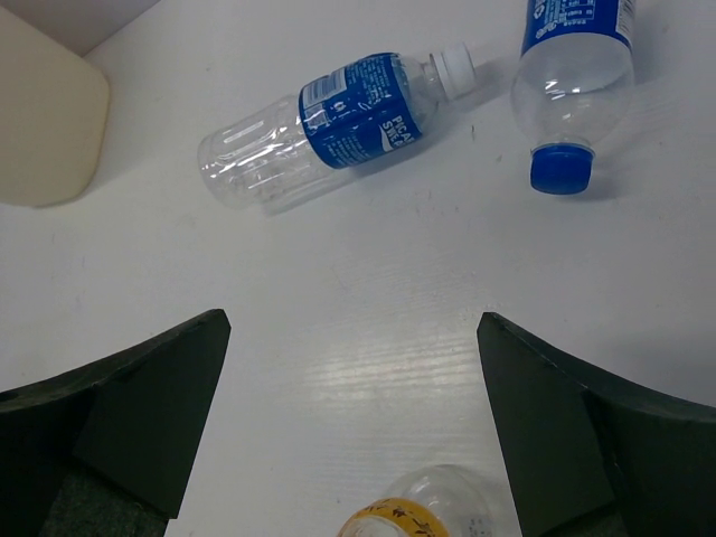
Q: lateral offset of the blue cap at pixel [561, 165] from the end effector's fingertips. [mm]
Right by 105 millimeters.
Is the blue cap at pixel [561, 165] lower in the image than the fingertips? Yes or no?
No.
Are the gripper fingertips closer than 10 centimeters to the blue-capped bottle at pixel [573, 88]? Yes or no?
No.
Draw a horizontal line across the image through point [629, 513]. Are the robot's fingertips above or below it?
Above.
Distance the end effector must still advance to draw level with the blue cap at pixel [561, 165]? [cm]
10.5 centimeters.
